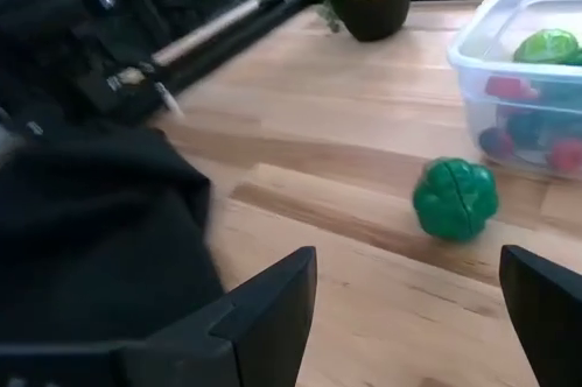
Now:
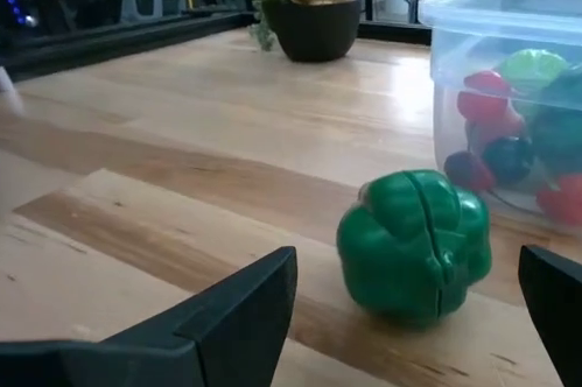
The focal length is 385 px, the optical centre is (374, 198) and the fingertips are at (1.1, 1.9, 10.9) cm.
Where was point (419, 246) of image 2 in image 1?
[454, 203]
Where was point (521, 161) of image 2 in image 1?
[533, 129]
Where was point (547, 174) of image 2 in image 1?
[550, 137]
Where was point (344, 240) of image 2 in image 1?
[416, 202]
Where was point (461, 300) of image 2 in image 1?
[483, 226]
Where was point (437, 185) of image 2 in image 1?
[462, 169]
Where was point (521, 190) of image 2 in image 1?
[535, 149]
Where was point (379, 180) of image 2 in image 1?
[432, 169]
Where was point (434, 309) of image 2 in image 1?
[468, 232]
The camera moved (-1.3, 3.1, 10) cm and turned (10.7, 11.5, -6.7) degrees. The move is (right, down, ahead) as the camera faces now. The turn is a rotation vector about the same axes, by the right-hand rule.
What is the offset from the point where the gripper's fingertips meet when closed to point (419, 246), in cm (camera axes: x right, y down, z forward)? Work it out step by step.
Match in image 1: (454, 203)
Lens distortion: small
Without the rotation = (454, 203) rotated by (-10.7, -11.5, 6.7) degrees = (371, 280)
Disparity in x = 371 - 419 = -48 px
Pixels from centre = 371 - 374 = -3 px
Depth = (focal length × move right - pixels from centre × move ahead) / disparity = (385 × (-1.3) - (-3) × 10) / (-48) = (-500.5 - (-30)) / (-48) = -470.5 / (-48) = 9.8 cm
Right of the camera = (x - centre x) × depth / focal length = (419 - 374) × 9.8 / 385 = 1.1 cm
Down from the camera = (y - centre y) × depth / focal length = (246 - 198) × 9.8 / 385 = 1.2 cm
Offset = (right, down, depth) - fingertips = (1.1, 1.2, 9.8) - (1.1, 1.9, 10.9) = (0.0, -0.7, -1.1) cm
Between the fingers? yes
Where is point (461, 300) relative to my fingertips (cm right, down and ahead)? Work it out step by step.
Match in image 1: (483, 226)
Lens distortion: small
Without the rotation = (483, 226) rotated by (-10.7, -11.5, 6.7) degrees = (397, 306)
Disparity in x = 397 - 461 = -64 px
Pixels from centre = 397 - 374 = 23 px
Depth = (focal length × move right - pixels from centre × move ahead) / disparity = (385 × (-1.3) - 23 × 10) / (-64) = (-500.5 - 230) / (-64) = -730.5 / (-64) = 11.4 cm
Right of the camera = (x - centre x) × depth / focal length = (461 - 374) × 11.4 / 385 = 2.6 cm
Down from the camera = (y - centre y) × depth / focal length = (300 - 198) × 11.4 / 385 = 3.0 cm
Offset = (right, down, depth) - fingertips = (2.6, 3.0, 11.4) - (1.1, 1.9, 10.9) = (1.5, 1.1, 0.5) cm
Between the fingers? maybe
